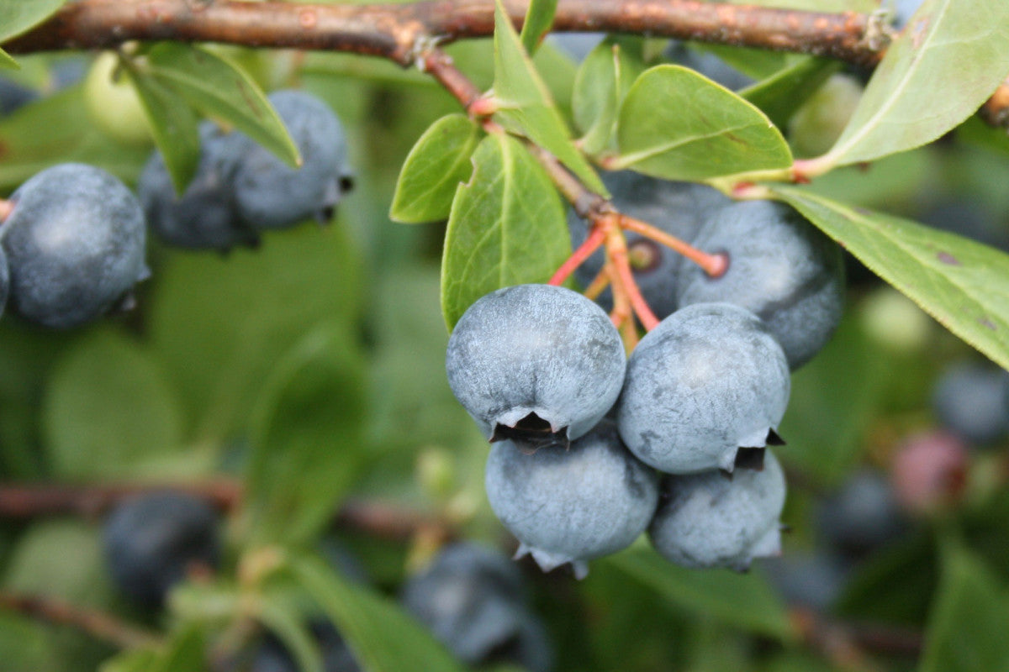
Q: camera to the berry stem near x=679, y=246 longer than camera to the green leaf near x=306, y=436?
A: No.
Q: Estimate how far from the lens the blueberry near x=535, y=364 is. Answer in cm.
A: Seen from the camera, the blueberry near x=535, y=364 lies at a depth of 10.3 centimetres.
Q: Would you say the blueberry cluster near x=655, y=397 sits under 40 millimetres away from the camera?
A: No.
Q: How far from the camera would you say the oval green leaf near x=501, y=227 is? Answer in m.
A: The estimated depth of the oval green leaf near x=501, y=227 from the camera is 0.113 metres.
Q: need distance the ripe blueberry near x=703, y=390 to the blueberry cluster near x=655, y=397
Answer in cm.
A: The distance of the ripe blueberry near x=703, y=390 from the blueberry cluster near x=655, y=397 is about 0.4 centimetres.
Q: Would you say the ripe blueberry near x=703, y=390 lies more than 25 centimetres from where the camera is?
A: No.
